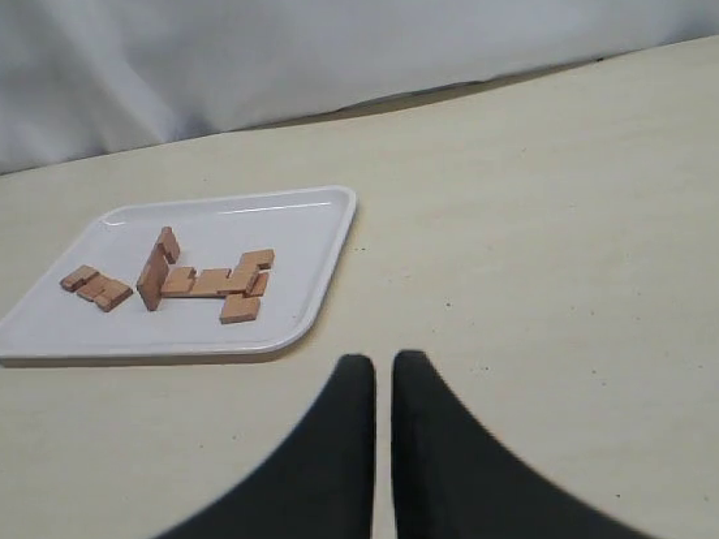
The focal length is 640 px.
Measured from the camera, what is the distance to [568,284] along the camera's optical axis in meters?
0.402

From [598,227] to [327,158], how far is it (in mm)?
277

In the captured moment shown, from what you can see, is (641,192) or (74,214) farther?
(74,214)

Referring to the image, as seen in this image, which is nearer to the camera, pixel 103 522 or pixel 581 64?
pixel 103 522

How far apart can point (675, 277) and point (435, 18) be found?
35.6 centimetres

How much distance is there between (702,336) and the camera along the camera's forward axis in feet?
1.138

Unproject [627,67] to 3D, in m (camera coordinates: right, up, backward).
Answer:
(0.263, 0.199, -0.630)

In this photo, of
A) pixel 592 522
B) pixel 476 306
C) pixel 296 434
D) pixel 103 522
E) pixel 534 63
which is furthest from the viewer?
pixel 534 63

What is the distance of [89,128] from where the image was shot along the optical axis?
0.734m

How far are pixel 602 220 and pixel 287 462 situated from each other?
41.1 cm

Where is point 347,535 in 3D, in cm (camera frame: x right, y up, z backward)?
(-0.1, -2.5, -6.1)

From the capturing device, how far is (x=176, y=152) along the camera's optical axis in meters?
0.715

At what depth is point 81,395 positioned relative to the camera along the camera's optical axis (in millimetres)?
422

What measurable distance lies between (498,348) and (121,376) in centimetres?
24.4

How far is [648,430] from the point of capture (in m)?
0.311

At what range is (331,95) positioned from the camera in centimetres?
67.3

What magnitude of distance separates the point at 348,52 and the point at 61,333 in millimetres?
375

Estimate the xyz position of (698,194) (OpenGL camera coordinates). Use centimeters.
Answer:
(23.3, 5.2, -44.4)

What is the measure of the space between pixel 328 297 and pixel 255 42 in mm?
333

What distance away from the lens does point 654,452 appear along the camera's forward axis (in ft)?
0.988

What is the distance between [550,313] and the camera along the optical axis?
38.7 cm

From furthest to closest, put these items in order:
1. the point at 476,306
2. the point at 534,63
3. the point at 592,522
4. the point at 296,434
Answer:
1. the point at 534,63
2. the point at 476,306
3. the point at 296,434
4. the point at 592,522

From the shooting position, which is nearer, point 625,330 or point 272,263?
point 625,330
